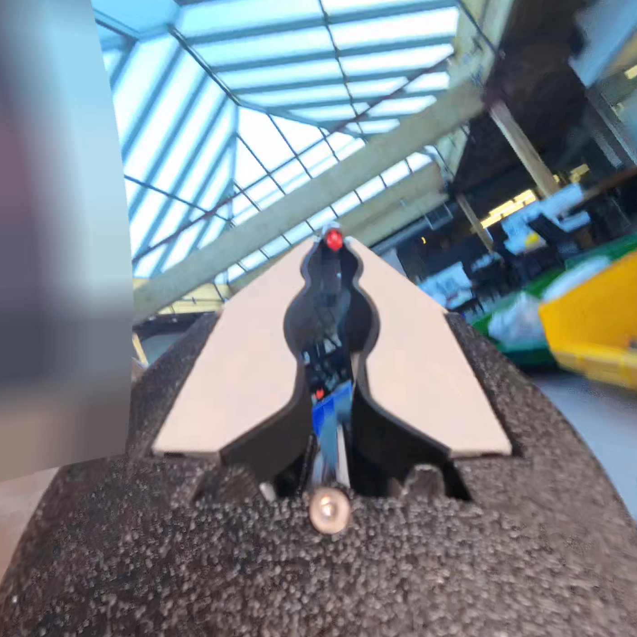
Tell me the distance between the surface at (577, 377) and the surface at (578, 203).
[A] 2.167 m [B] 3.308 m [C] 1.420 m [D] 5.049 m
B
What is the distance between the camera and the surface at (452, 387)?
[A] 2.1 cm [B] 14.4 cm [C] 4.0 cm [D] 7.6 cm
D
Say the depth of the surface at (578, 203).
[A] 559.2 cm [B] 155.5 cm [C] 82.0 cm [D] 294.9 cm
D
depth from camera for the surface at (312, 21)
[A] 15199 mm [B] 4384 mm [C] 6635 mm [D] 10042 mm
B
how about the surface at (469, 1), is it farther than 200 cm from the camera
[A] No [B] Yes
B
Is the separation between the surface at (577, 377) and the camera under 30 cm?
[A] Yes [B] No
B
